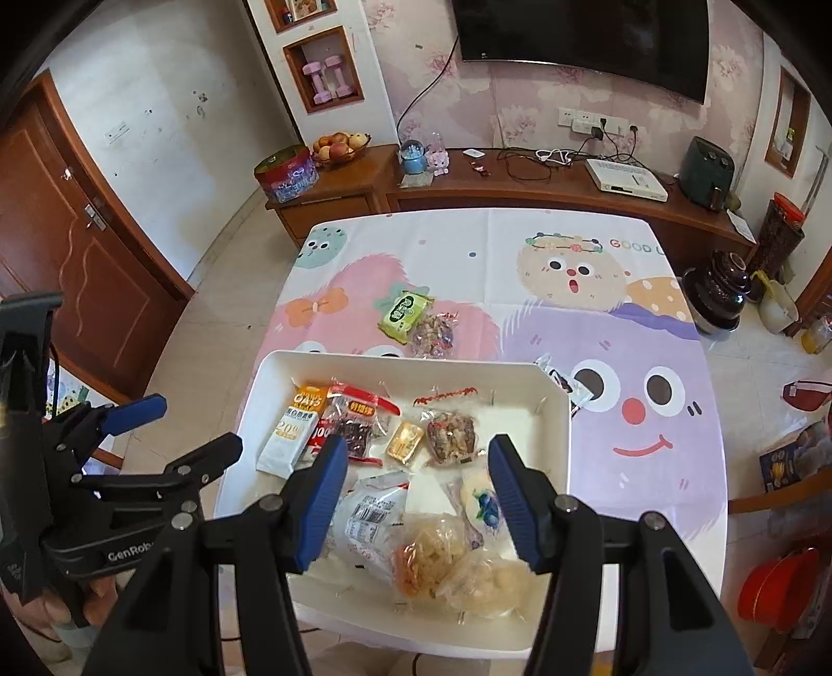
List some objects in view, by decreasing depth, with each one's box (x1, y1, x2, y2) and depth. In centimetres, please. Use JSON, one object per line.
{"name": "fruit basket", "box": [311, 132, 371, 168], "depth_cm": 103.6}
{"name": "green snack packet", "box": [378, 291, 433, 344], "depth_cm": 40.0}
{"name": "clear plastic snack bag", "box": [408, 312, 458, 359], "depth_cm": 37.2}
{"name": "clear plastic snack bag", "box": [307, 383, 400, 466], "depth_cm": 33.9}
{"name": "white plastic tray", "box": [215, 350, 570, 659], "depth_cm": 31.8}
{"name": "clear plastic snack bag", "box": [413, 387, 484, 466], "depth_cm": 30.5}
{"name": "clear plastic snack bag", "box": [326, 471, 409, 584], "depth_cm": 24.6}
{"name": "clear plastic snack bag", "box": [393, 514, 470, 599], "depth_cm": 24.3}
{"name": "clear plastic snack bag", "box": [436, 549, 534, 618], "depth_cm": 20.6}

